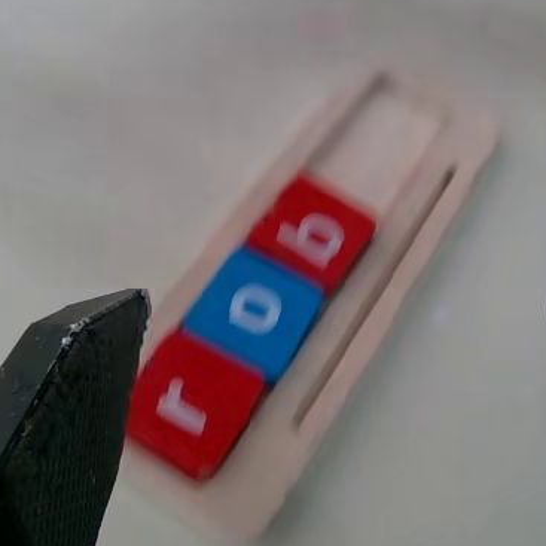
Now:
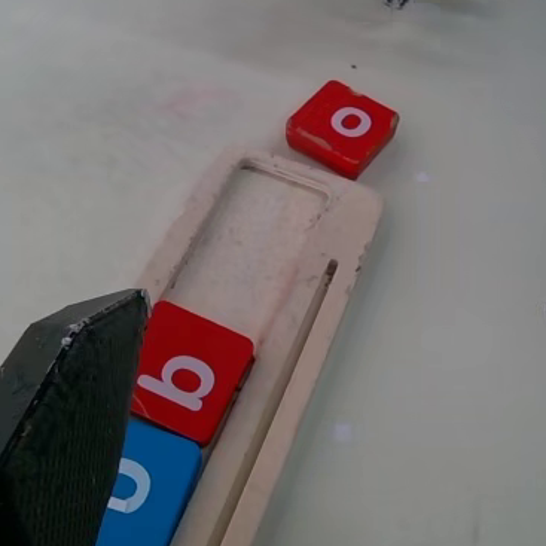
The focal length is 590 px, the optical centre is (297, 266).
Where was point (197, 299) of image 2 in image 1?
[330, 178]
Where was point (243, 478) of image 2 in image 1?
[354, 328]
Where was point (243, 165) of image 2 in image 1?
[376, 80]
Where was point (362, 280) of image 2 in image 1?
[474, 190]
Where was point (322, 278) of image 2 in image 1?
[440, 180]
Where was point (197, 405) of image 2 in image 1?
[323, 263]
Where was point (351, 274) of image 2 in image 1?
[467, 180]
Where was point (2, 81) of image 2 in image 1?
out of view
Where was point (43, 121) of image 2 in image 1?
[205, 20]
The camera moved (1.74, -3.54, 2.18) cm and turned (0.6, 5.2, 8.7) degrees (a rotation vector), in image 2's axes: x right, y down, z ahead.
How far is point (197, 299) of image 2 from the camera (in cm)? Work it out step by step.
In image 1: (330, 178)
Lens distortion: small
Corrected for the turn = (330, 178) rotated by (-0.6, -5.2, -8.7) degrees = (263, 184)
Parallax in y = 184 − 299 = -115 px
Pixels from centre = 184 − 266 = -82 px
Depth = (focal length × move down − pixels from centre × move ahead) ÷ parallax = (590 × (-3.54) − (-82) × 2.18) ÷ (-115) = (-2088.6 − (-178.76)) ÷ (-115) = -1909.84 ÷ (-115) = 16.6 cm
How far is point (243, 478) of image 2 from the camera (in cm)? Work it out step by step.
In image 1: (354, 328)
Lens distortion: small
Corrected for the turn = (354, 328) rotated by (-0.6, -5.2, -8.7) degrees = (310, 329)
Parallax in y = 329 − 478 = -149 px
Pixels from centre = 329 − 266 = 63 px
Depth = (focal length × move down − pixels from centre × move ahead) ÷ parallax = (590 × (-3.54) − 63 × 2.18) ÷ (-149) = (-2088.6 − 137.34) ÷ (-149) = -2225.94 ÷ (-149) = 14.9 cm
